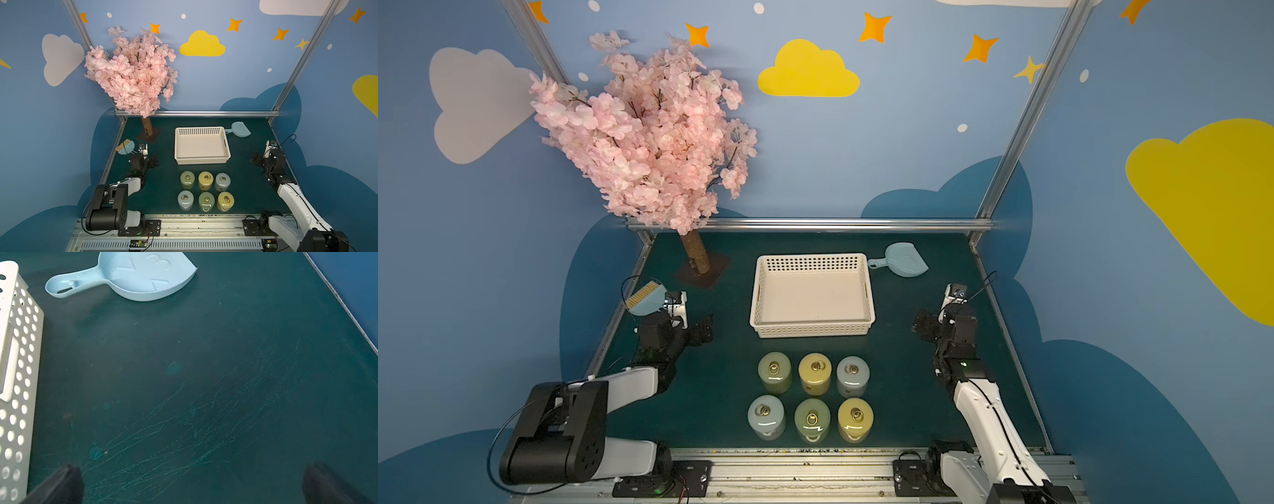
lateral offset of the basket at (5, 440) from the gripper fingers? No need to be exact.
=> left: 17 cm
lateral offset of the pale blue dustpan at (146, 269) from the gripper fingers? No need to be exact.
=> left: 7 cm
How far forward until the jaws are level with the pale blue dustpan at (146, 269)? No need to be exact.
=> 33 cm
